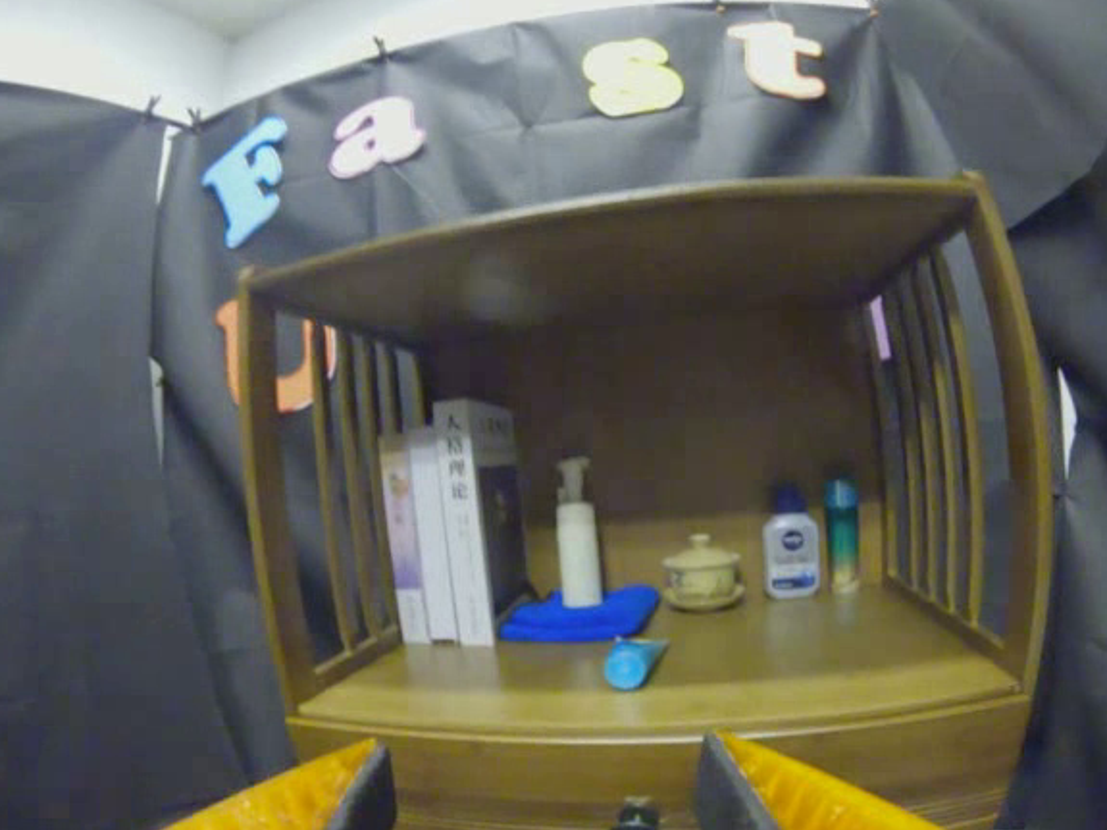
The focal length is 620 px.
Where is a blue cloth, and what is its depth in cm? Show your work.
Location: (543, 622)
Edges: (504, 625), (655, 609)
Size in pixels = √((655 − 504)² + (625 − 609)²) = 152 px
Physical size ≈ 15.4 cm
Depth = focal length × physical size ÷ size in pixels = 620 × 15.4 ÷ 152 = 62.8 cm
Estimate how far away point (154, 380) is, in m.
1.11
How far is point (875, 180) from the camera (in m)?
0.32
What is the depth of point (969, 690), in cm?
32.8
